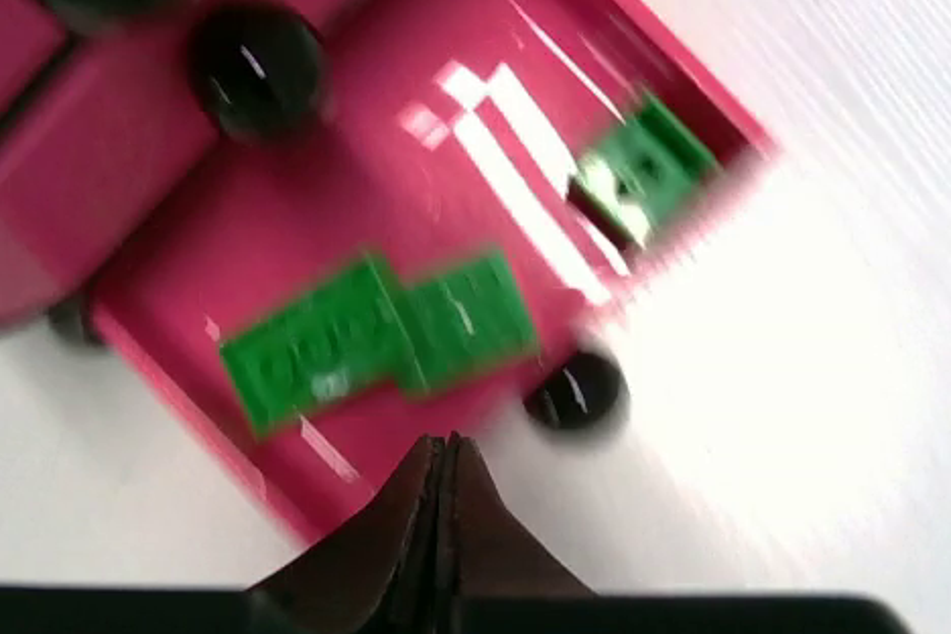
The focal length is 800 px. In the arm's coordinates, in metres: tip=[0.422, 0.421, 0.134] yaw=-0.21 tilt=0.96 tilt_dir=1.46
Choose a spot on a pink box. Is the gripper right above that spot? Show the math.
Pink box: pixel (378, 173)
Spot straight below the gripper: (504, 443)
Error right in the picture ≈ -0.039 m
Error up in the picture ≈ 0.084 m
Picture right, in the arm's axes = (cos(yaw), sin(yaw)) = (cos(-0.21), sin(-0.21)) = (0.978, -0.208)
Picture up, in the arm's axes = (-sin(yaw), cos(yaw)) = (0.208, 0.978)
Move = error right × picture right + error up × picture up = -0.039 × (0.978, -0.208) + 0.084 × (0.208, 0.978) = (-0.021, 0.090) m
Goal = tip + move = (0.422, 0.421) + (-0.021, 0.090) = (0.401, 0.511) m
Distance to move = √((-0.021)² + 0.090²) = 0.092 m
Lined up (within 0.02 m)? 0.092 ≥ 0.02, so no
